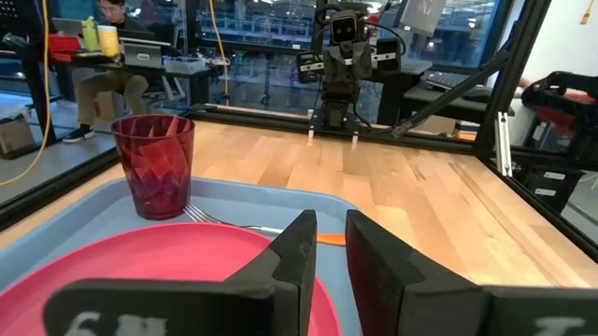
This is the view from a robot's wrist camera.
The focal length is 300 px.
Question: On which side, left or right, of the fingers is the tray @ (266, 206)? Reply in plain English.
Answer: With respect to the fingers, the tray @ (266, 206) is located on the left.

Question: How far forward along the approach axis does the tray @ (266, 206) sit relative to the gripper's fingertips? Reply in plain English.
Answer: Measured along the approach axis, the fingertips are short of the tray @ (266, 206) by 285 millimetres.

Question: Quick sanity check: is the fork @ (327, 238) closer than 500 millimetres to the end effector tips?
Answer: Yes

